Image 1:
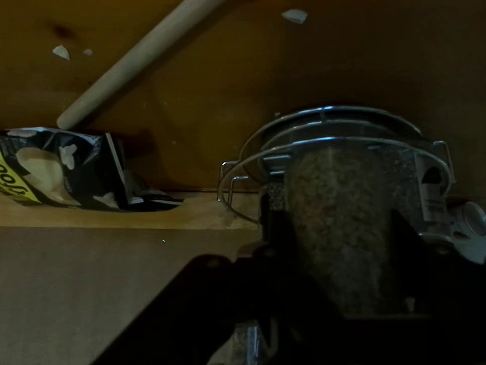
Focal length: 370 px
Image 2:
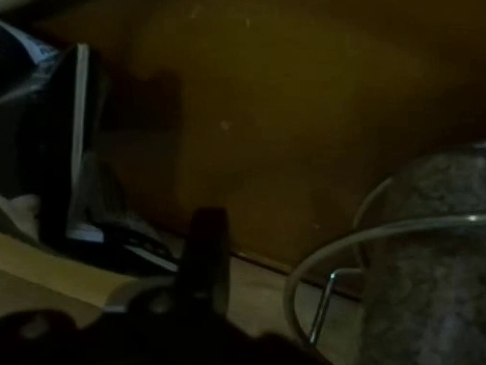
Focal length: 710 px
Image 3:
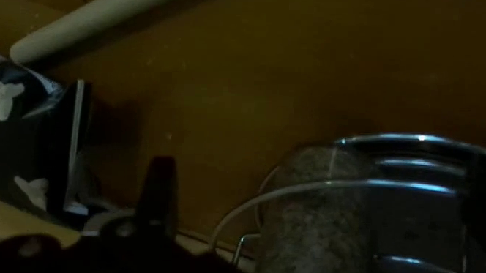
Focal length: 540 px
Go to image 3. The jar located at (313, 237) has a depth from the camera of 19.5 centimeters.
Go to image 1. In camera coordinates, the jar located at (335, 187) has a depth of 16.8 centimeters.
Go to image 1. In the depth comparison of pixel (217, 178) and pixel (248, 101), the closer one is pixel (248, 101).
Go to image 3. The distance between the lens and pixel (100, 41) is 23.9 centimeters.
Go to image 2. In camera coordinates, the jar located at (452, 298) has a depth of 15.6 centimeters.
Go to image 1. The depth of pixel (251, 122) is 28.6 centimeters.
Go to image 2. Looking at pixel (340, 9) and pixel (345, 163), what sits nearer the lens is pixel (340, 9).
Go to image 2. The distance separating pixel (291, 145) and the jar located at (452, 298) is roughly 9.5 centimeters.
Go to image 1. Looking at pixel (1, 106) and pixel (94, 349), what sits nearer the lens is pixel (1, 106).
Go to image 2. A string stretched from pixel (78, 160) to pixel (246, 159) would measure 6.5 centimeters.
